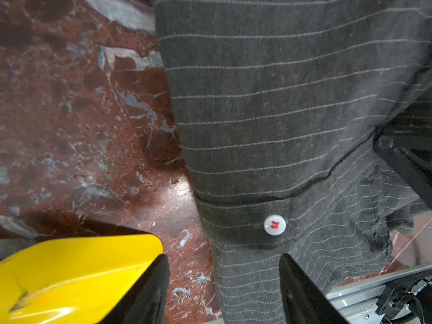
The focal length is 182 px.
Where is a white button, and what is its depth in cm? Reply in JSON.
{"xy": [274, 224], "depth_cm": 11.3}
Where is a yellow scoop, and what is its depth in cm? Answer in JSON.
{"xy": [63, 277], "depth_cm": 9.3}
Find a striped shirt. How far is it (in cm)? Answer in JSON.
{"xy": [274, 112], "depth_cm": 9.3}
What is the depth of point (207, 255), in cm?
15.4
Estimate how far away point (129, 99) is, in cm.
9.8
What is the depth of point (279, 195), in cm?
10.9
